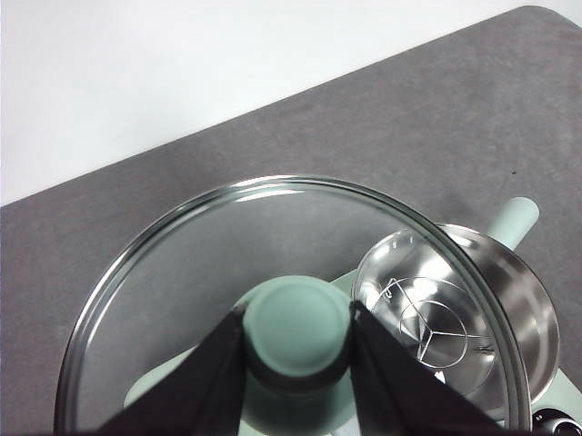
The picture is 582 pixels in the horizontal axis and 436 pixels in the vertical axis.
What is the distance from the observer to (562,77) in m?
0.677

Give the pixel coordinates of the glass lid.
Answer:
[210,273]

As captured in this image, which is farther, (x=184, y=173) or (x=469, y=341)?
(x=184, y=173)

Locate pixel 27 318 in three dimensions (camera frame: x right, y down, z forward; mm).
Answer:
(-294, 109, 451)

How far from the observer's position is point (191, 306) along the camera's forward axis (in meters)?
0.410

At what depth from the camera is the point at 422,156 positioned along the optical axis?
1.915 feet

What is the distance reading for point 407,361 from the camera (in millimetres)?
86

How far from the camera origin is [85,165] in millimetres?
544

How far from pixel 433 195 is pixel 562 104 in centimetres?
29.1

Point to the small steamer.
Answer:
(473,328)

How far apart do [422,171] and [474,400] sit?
34.6 centimetres

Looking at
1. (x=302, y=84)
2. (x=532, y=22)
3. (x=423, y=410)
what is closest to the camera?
(x=423, y=410)

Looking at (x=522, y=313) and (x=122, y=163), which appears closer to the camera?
(x=522, y=313)

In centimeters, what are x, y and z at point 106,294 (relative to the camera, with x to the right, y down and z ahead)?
(-7.0, 2.8, 15.2)

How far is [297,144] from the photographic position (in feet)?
1.930

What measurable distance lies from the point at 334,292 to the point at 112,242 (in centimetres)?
45.6

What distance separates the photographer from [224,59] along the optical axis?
1.733 feet

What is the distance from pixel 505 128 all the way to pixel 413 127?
0.136 meters

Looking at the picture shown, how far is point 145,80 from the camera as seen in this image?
19.37 inches
